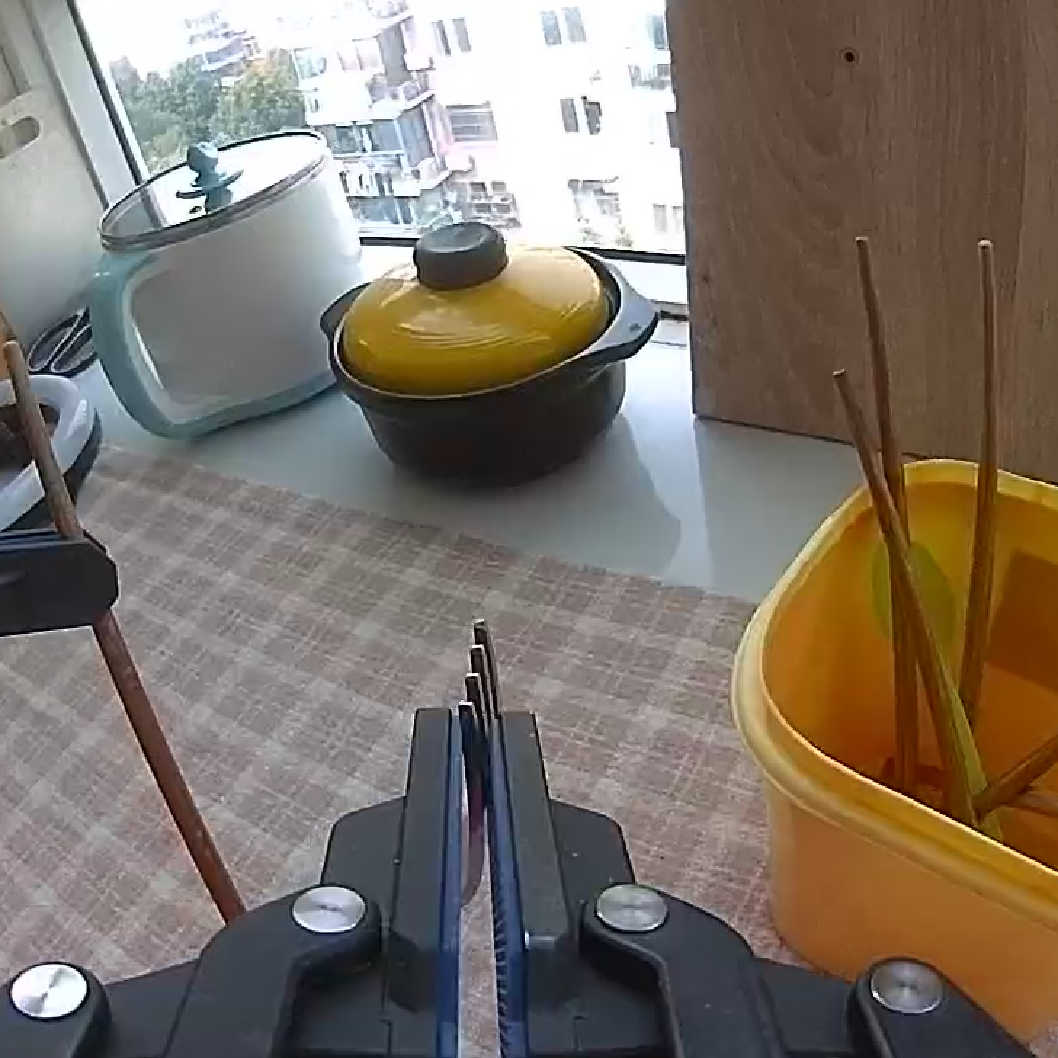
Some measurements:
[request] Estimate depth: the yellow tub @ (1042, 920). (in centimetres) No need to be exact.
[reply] Around 14 centimetres
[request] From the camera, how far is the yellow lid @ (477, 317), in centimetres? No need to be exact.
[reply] Around 44 centimetres
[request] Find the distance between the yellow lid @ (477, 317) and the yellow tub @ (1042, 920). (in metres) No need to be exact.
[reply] Around 0.37 metres
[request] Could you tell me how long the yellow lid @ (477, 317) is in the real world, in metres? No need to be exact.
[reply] Around 0.14 metres
